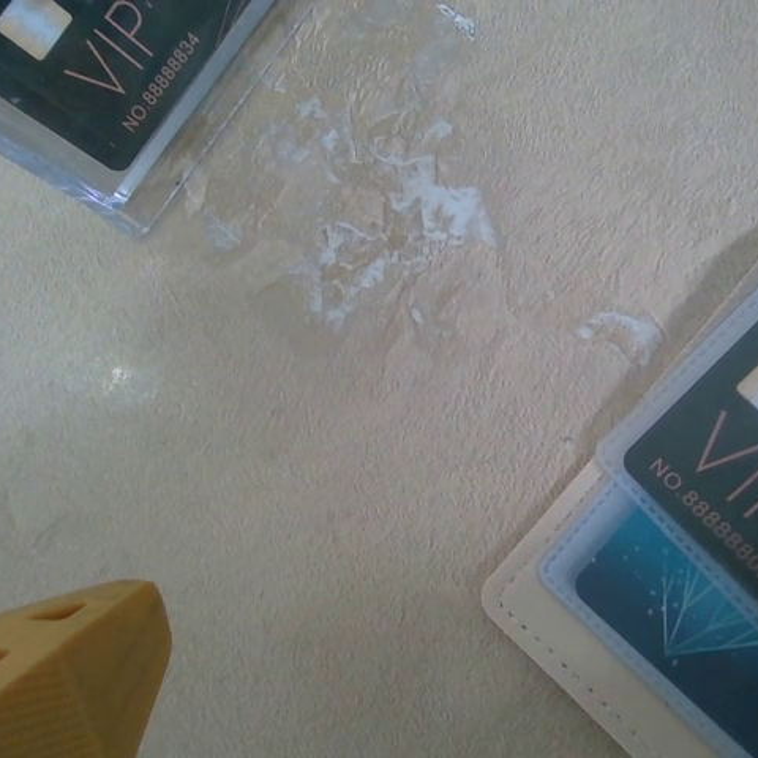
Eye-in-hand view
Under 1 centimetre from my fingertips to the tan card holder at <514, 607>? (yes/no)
no
